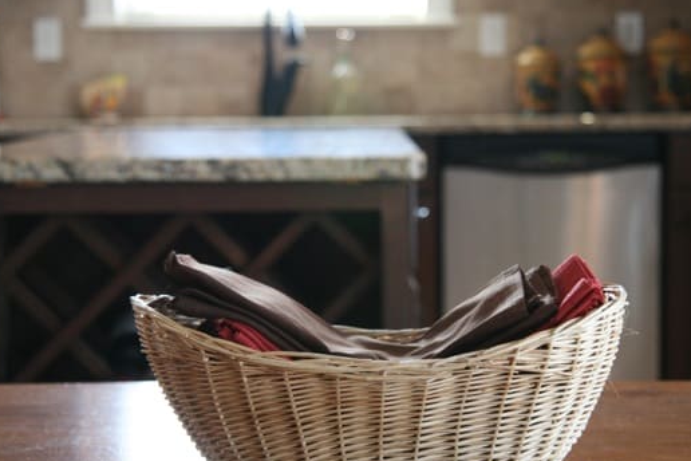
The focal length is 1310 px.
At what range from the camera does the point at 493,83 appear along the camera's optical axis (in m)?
4.75

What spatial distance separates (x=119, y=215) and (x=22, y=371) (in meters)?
0.36

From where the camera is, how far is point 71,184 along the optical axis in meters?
2.26

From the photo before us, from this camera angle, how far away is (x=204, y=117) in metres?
4.75

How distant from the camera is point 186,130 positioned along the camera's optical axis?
12.0ft

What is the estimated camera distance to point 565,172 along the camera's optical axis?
402 centimetres

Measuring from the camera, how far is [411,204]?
2.24 m

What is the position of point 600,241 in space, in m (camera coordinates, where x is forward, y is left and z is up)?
(3.99, -0.78, -0.03)

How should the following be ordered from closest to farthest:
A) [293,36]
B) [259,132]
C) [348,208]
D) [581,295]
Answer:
[581,295], [348,208], [259,132], [293,36]

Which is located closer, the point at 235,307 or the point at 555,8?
the point at 235,307

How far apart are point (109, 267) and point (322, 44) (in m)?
2.37

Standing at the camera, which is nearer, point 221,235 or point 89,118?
point 221,235

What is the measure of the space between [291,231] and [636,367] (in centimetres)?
208

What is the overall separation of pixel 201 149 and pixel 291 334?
1751mm

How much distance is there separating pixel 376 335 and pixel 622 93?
12.1 feet

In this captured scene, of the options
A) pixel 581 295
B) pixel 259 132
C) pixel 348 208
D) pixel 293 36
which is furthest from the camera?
pixel 293 36

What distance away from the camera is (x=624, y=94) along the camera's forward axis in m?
4.60

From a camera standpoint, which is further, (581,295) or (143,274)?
(143,274)

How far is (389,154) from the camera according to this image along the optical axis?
2216 millimetres

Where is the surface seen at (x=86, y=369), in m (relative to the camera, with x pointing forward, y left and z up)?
(2.33, 0.46, -0.25)

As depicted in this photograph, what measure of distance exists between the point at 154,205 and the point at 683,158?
219 cm

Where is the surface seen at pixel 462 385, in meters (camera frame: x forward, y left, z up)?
(0.75, -0.07, -0.09)

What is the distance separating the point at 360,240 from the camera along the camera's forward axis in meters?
2.55
